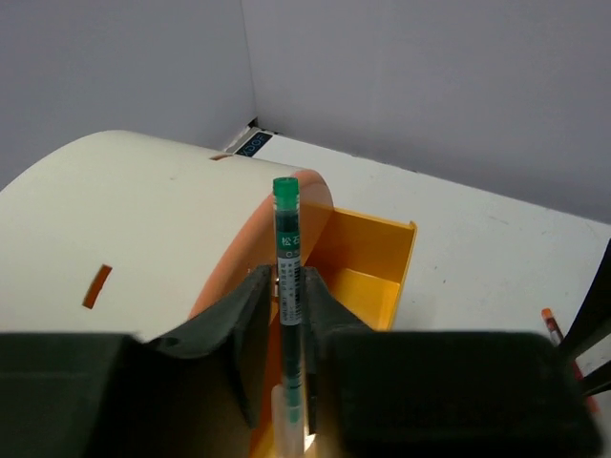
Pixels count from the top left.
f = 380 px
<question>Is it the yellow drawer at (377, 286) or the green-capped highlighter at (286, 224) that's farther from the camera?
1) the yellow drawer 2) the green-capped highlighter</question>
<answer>1) the yellow drawer</answer>
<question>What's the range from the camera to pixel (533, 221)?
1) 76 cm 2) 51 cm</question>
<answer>2) 51 cm</answer>
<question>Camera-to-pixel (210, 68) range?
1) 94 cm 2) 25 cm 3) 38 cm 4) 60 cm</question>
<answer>4) 60 cm</answer>
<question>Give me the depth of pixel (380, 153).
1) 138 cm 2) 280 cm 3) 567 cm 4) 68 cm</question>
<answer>4) 68 cm</answer>
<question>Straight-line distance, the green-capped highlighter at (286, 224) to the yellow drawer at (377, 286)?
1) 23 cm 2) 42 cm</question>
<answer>1) 23 cm</answer>
